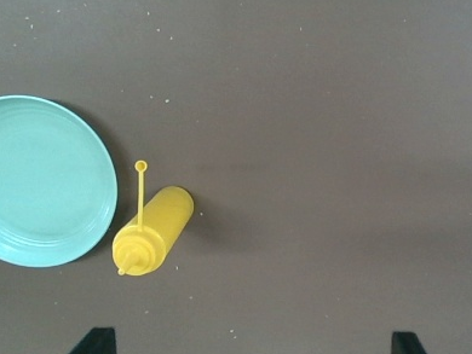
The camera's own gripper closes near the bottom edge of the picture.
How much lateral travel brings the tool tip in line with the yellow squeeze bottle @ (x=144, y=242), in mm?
111 left
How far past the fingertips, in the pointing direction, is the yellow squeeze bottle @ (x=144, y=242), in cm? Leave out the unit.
23.9
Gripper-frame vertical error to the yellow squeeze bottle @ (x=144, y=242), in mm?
29 down
